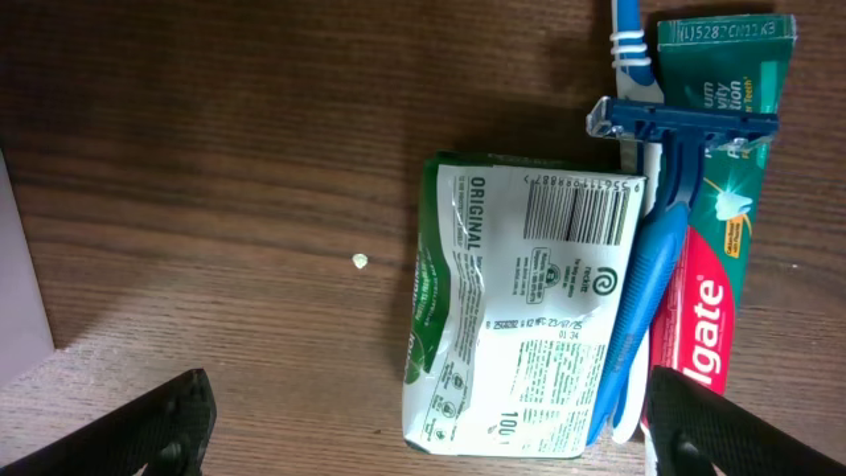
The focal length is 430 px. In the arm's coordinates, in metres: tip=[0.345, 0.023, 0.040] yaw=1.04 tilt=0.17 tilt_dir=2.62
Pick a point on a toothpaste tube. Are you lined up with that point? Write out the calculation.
Toothpaste tube: at (723, 53)
Spot straight below the gripper: (419, 326)
Offset right in the image ≈ 0.081 m
Offset up in the image ≈ 0.077 m
Image right, in the arm's axes = (cos(yaw), sin(yaw)) = (cos(1.04), sin(1.04)) = (0.506, 0.862)
Image up, in the arm's axes = (-sin(yaw), cos(yaw)) = (-0.862, 0.506)
Move = offset right * image right + offset up * image up = 0.081 * (0.506, 0.862) + 0.077 * (-0.862, 0.506) = (-0.025, 0.109) m
New position = tip + move = (0.345, 0.023) + (-0.025, 0.109) = (0.320, 0.132) m
Distance to move = sqrt((-0.025)^2 + 0.109^2) = 0.112 m
Lined up (within 0.02 m)? 0.112 >= 0.02, so no
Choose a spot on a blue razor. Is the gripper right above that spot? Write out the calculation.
Blue razor: at (694, 131)
Spot straight below the gripper: (419, 326)
Offset right in the image ≈ 0.067 m
Offset up in the image ≈ 0.056 m
Image right, in the arm's axes = (cos(yaw), sin(yaw)) = (cos(1.04), sin(1.04)) = (0.506, 0.862)
Image up, in the arm's axes = (-sin(yaw), cos(yaw)) = (-0.862, 0.506)
Move = offset right * image right + offset up * image up = 0.067 * (0.506, 0.862) + 0.056 * (-0.862, 0.506) = (-0.014, 0.086) m
New position = tip + move = (0.345, 0.023) + (-0.014, 0.086) = (0.331, 0.109) m
Distance to move = sqrt((-0.014)^2 + 0.086^2) = 0.087 m
Lined up (within 0.02 m)? 0.087 >= 0.02, so no
